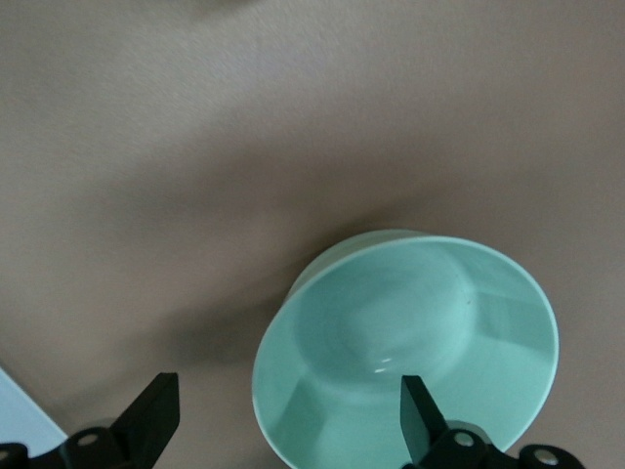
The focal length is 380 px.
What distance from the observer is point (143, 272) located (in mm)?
168

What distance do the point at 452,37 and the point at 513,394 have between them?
15.4 centimetres

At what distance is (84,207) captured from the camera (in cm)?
15.6

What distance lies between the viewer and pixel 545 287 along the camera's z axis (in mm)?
193

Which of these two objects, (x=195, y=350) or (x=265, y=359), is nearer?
(x=265, y=359)

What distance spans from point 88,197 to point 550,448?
7.06 inches

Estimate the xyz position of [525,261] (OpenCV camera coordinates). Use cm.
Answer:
(10.4, 1.1, 18.6)

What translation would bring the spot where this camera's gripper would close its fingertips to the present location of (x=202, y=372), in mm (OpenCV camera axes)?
(-46, 5, 24)

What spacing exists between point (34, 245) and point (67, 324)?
0.04 metres

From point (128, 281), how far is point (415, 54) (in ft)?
0.51

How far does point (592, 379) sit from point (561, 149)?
139 mm

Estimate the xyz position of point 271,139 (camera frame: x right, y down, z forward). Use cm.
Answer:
(-1.8, -4.1, 15.5)

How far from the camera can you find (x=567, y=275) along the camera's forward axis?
0.627 ft

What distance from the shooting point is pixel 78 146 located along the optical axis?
148mm

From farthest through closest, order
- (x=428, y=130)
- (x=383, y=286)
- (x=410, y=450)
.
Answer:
(x=383, y=286) > (x=428, y=130) > (x=410, y=450)

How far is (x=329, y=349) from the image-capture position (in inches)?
7.48

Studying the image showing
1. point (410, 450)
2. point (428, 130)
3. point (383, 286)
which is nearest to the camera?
point (410, 450)

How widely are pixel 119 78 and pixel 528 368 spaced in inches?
8.04

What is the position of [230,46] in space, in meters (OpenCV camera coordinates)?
(-0.032, -0.073, 0.142)

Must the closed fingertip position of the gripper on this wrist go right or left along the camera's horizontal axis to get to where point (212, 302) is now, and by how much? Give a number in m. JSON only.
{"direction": "left", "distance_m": 0.038}

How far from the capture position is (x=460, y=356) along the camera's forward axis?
195 mm

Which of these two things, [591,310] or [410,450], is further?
[591,310]

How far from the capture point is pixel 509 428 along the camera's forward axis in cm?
16.3

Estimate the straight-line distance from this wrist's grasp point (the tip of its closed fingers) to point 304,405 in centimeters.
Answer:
2.3

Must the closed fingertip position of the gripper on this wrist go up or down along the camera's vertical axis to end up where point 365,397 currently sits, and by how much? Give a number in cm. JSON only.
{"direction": "down", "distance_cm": 2.2}

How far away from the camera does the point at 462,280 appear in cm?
18.4

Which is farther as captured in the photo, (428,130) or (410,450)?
(428,130)
